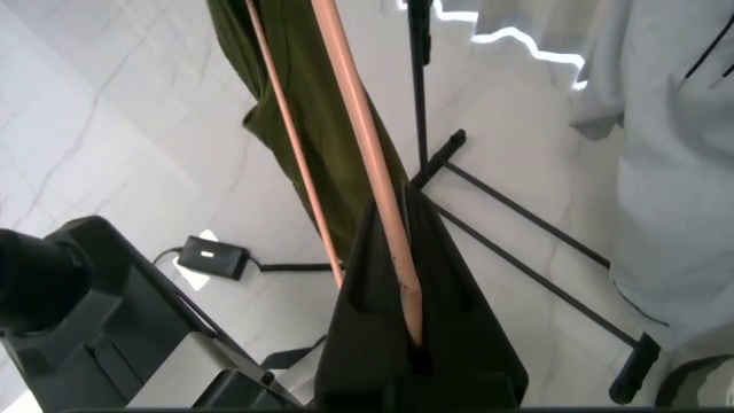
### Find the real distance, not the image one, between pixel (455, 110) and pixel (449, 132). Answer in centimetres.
9.7 centimetres

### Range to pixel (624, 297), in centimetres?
67.6 centimetres

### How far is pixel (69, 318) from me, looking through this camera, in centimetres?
35.6 centimetres

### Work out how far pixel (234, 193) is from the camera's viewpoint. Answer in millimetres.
1272 millimetres

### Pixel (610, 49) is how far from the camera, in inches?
22.8 inches

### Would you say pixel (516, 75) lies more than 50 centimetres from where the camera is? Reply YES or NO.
YES

